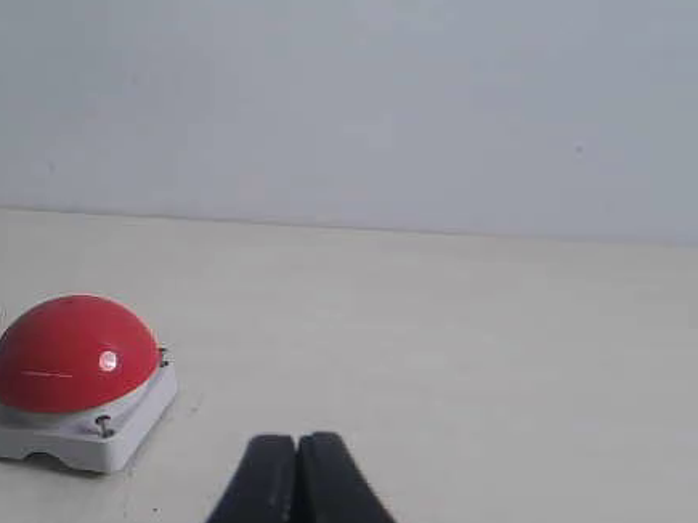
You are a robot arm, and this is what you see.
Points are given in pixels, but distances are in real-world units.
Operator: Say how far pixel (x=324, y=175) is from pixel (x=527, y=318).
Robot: 21.8 cm
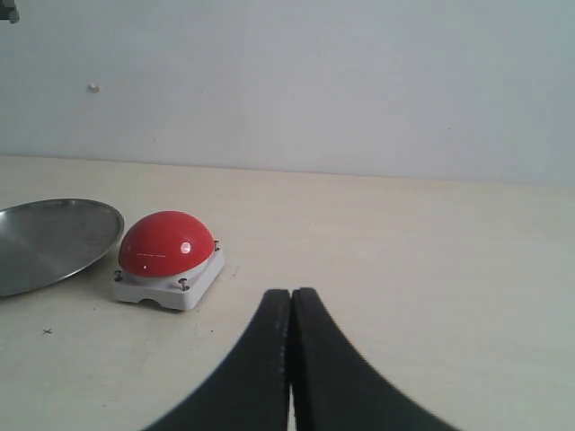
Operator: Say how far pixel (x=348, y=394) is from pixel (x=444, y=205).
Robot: 56.6 cm
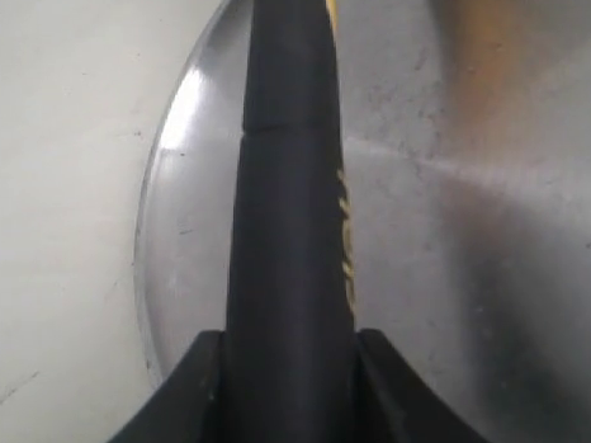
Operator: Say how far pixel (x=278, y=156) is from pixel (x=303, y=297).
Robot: 2.7 cm
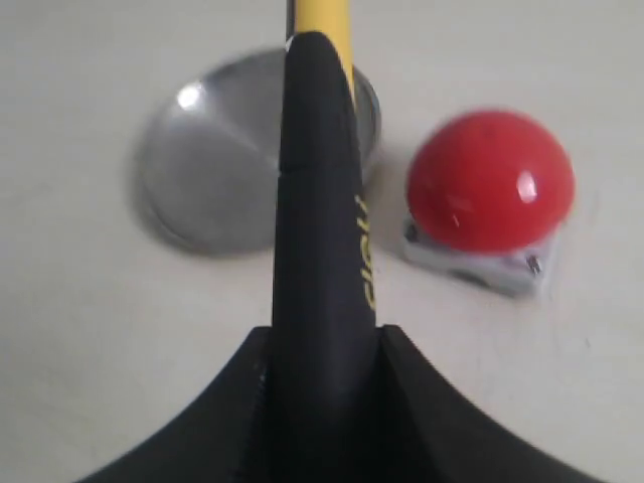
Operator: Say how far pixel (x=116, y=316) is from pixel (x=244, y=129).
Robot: 18.4 cm
